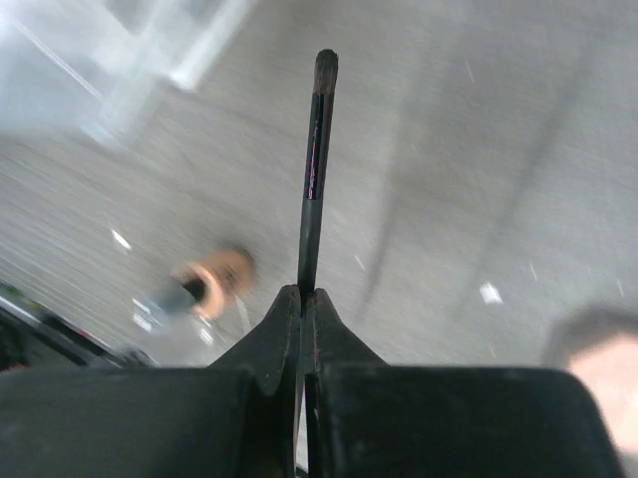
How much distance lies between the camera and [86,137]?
0.340 metres

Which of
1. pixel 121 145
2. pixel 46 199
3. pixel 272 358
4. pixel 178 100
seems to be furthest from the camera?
pixel 46 199

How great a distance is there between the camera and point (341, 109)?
27.3 cm

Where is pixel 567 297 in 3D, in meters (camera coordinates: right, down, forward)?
(0.145, 0.034, 0.252)

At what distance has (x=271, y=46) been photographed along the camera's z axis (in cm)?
28.0

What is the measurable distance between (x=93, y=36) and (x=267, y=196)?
0.184m

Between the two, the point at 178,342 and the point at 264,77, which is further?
the point at 178,342

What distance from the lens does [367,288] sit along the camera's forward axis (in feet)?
0.950

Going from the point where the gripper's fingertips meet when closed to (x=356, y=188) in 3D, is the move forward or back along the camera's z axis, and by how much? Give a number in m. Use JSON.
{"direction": "forward", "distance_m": 0.130}

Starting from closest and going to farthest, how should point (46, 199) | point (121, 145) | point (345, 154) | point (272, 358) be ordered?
1. point (272, 358)
2. point (345, 154)
3. point (121, 145)
4. point (46, 199)

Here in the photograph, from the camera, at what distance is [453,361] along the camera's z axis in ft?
0.920

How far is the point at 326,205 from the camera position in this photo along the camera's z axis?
0.287m

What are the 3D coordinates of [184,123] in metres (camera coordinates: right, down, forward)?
(-0.097, -0.083, 0.310)

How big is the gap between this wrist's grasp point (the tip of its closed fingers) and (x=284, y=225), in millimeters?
154

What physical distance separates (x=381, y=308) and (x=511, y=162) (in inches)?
4.74

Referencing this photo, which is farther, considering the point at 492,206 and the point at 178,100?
the point at 178,100

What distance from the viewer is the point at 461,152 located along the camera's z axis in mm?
256

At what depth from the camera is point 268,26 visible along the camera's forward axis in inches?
10.94

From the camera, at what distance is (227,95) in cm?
29.5

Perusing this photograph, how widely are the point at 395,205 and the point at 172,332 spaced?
0.207 meters

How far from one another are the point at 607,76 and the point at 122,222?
33.9 centimetres

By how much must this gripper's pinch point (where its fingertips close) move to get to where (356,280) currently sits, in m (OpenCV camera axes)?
(0.031, 0.008, 0.142)

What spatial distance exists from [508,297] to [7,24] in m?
0.431

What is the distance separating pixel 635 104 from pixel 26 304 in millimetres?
491

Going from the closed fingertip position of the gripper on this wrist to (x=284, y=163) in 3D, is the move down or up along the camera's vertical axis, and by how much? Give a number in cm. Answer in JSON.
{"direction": "up", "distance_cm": 7.1}

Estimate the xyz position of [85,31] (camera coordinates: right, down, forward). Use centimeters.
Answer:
(-17.7, -15.7, 32.2)
